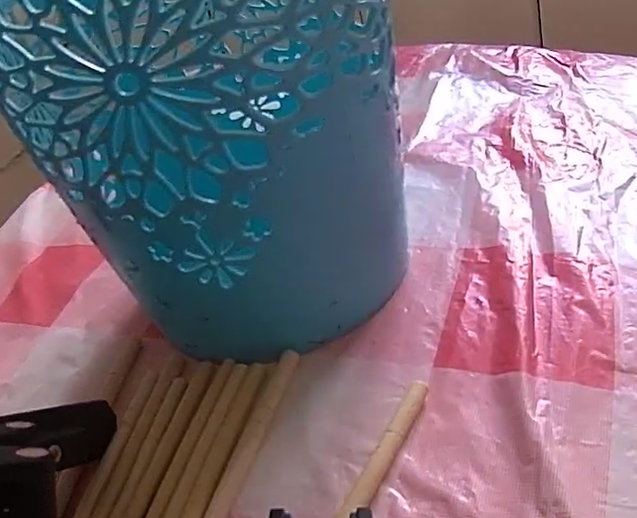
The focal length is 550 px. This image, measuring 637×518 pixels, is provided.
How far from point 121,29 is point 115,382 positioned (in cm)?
12.8

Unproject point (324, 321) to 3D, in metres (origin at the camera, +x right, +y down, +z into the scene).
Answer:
(0.002, 0.019, 0.167)

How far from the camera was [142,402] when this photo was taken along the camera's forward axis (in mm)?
172

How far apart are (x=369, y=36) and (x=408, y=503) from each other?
116mm

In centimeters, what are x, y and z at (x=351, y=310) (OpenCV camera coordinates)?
(1.0, 1.6, 17.0)

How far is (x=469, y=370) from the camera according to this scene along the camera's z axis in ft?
0.49

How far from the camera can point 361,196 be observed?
15.2cm

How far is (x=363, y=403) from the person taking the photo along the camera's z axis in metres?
0.15

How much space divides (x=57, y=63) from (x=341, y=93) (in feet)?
0.21

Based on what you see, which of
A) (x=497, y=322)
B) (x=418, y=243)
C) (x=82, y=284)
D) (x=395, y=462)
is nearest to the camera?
(x=395, y=462)

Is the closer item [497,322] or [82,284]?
[497,322]

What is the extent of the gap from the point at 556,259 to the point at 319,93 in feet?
0.34

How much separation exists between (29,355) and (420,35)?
1.07 metres

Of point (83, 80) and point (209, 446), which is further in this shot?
point (209, 446)

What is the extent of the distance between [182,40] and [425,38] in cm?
110.1

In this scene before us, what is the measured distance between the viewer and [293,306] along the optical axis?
0.524 feet

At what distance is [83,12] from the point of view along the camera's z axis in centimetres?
9.7

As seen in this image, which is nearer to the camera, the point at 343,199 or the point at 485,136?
the point at 343,199

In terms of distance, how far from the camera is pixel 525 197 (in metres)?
0.21

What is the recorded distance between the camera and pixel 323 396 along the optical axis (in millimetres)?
156

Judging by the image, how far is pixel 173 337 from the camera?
7.07 inches

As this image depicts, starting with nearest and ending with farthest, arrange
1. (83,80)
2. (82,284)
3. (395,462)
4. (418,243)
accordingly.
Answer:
(83,80) → (395,462) → (418,243) → (82,284)

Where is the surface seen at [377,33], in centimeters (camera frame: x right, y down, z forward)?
(1.5, -5.9, 13.4)
